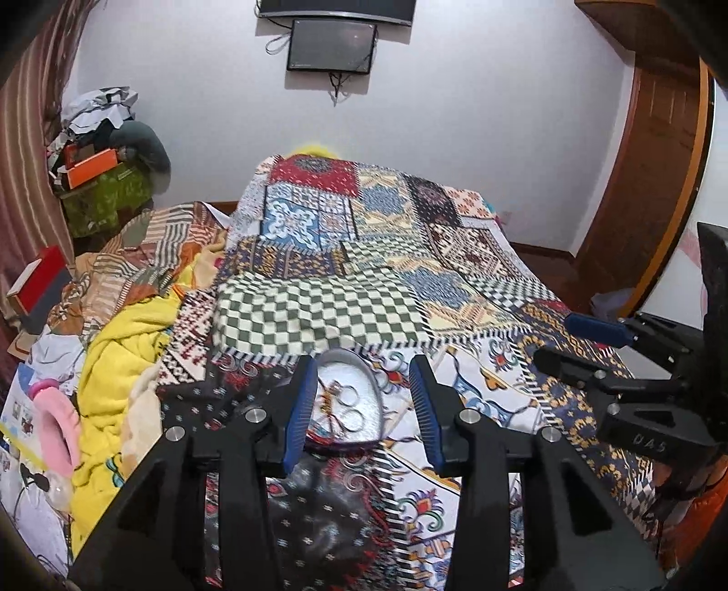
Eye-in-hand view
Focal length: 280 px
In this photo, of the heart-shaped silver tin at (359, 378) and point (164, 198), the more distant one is point (164, 198).
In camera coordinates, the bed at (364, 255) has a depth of 53.0 cm.
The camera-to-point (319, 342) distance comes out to 30.3 cm.
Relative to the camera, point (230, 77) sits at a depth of 96.6 cm.
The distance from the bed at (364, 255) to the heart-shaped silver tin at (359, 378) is 31.0 cm.
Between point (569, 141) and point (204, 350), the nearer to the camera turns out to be point (204, 350).
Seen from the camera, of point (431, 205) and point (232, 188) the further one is point (232, 188).
